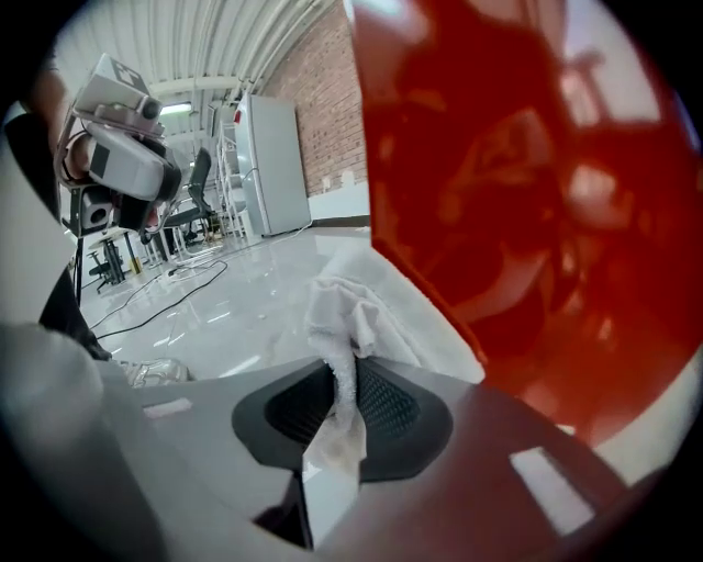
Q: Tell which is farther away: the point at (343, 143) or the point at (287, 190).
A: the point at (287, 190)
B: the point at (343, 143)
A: A
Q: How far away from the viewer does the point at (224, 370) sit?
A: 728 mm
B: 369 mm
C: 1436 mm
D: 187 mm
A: D
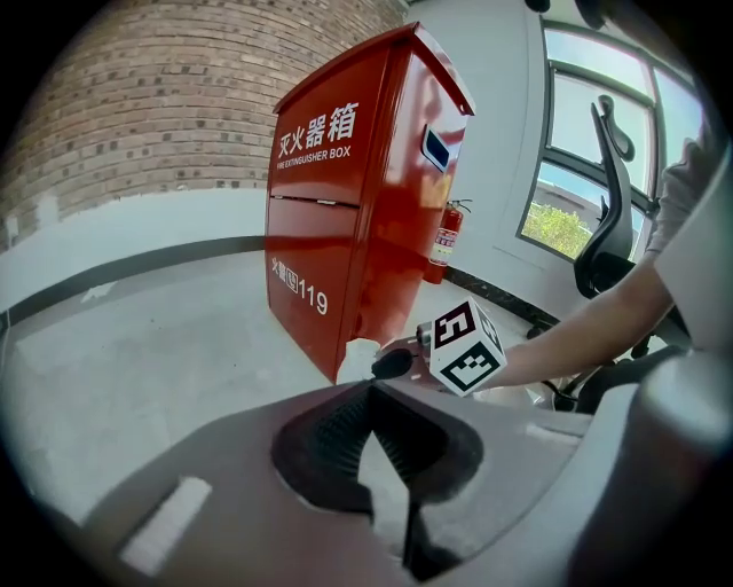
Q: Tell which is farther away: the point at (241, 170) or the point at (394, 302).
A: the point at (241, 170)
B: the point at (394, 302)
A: A
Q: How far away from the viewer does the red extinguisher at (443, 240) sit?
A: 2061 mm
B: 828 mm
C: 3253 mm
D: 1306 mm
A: B
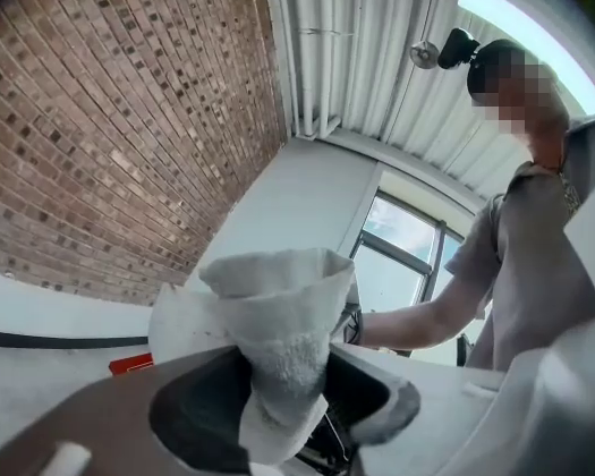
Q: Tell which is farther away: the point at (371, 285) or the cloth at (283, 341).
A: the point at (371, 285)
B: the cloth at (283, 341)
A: A
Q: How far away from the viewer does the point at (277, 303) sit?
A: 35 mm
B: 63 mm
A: B
